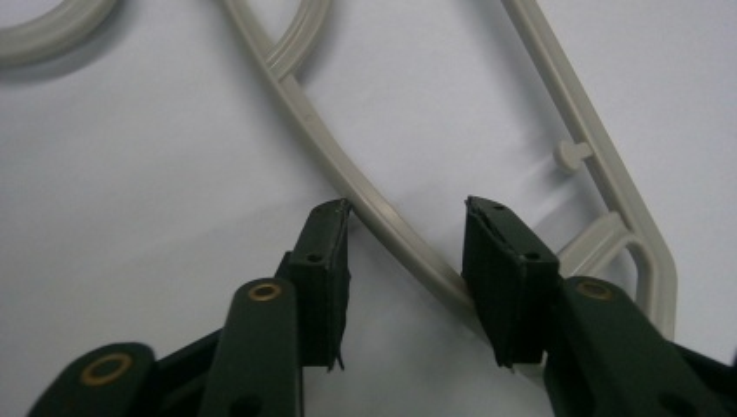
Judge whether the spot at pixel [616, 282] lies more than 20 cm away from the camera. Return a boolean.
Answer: false
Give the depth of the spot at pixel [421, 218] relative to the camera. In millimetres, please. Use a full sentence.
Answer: The spot at pixel [421, 218] sits 127 mm from the camera.
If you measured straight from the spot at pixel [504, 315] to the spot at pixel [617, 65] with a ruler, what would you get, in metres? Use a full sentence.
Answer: The Euclidean distance from the spot at pixel [504, 315] to the spot at pixel [617, 65] measures 0.130 m.
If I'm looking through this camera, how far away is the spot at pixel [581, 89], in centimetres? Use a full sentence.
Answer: Looking through the camera, the spot at pixel [581, 89] is about 13.1 cm away.
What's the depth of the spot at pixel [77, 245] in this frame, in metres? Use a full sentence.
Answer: The range from the camera to the spot at pixel [77, 245] is 0.108 m.
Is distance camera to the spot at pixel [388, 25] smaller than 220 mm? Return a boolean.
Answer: true
